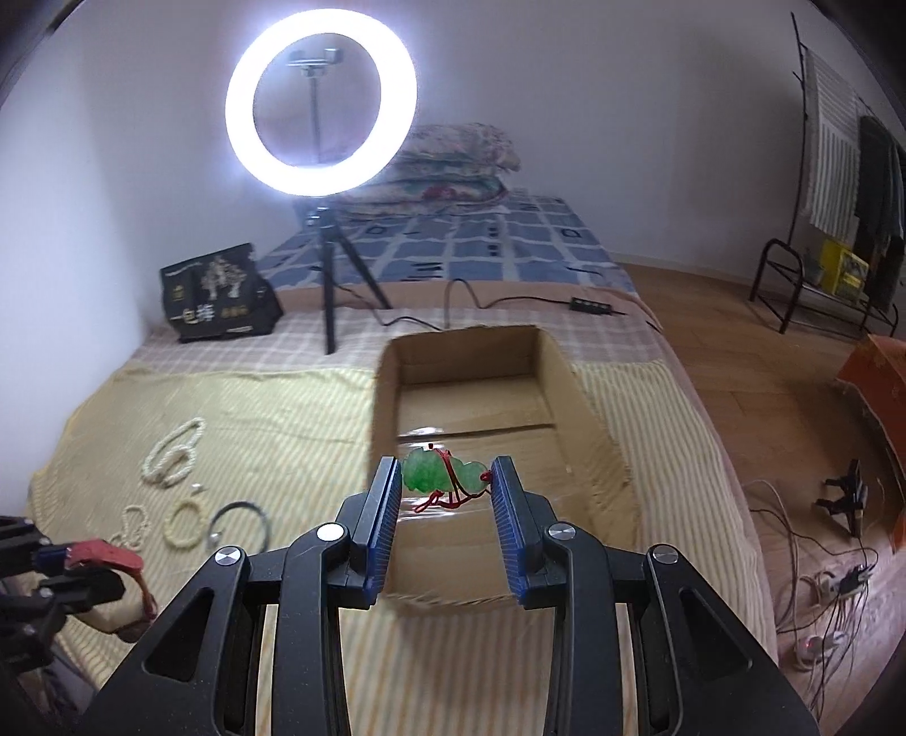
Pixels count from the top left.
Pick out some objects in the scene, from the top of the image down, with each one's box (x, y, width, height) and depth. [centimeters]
- folded floral blanket: [335, 123, 186, 94], 98.4 cm
- black plastic bag: [160, 243, 123, 99], 48.1 cm
- black power strip: [569, 297, 56, 18], 50.5 cm
- cardboard box: [370, 326, 269, 280], 36.6 cm
- white pearl necklace: [142, 417, 64, 71], 29.2 cm

